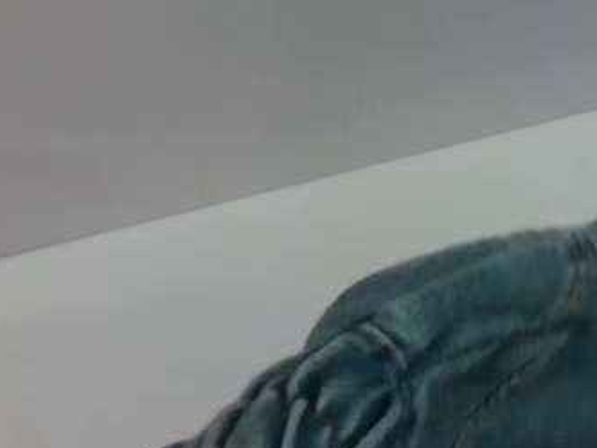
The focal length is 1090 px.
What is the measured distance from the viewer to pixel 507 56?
1.634 ft

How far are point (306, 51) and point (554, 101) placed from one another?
6.04 inches

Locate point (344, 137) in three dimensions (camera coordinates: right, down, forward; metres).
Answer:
(0.021, -0.039, 0.488)

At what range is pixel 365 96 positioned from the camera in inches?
18.75

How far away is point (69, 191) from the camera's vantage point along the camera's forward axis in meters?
0.440

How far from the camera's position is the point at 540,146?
530 millimetres

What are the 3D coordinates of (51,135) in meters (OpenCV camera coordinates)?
(-0.095, -0.034, 0.416)

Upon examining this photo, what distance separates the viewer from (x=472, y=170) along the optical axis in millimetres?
514

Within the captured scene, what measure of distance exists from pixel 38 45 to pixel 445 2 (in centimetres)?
17.2

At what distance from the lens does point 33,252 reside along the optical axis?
1.496 ft

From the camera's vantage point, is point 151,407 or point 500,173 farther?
point 500,173

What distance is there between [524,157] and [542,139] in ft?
0.058

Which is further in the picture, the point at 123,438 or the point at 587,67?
the point at 587,67

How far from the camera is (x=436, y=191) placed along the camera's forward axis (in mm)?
501

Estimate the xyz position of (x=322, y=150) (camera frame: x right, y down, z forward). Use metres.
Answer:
(0.011, -0.033, 0.488)

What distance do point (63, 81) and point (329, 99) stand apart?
0.395ft

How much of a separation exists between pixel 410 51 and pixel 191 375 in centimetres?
16.7

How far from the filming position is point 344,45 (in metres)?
0.449

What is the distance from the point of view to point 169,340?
1.397 feet

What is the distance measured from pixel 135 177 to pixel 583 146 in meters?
0.221

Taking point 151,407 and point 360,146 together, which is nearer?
point 151,407
